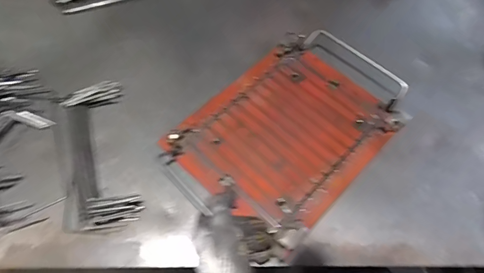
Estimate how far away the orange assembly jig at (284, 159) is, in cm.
55.3
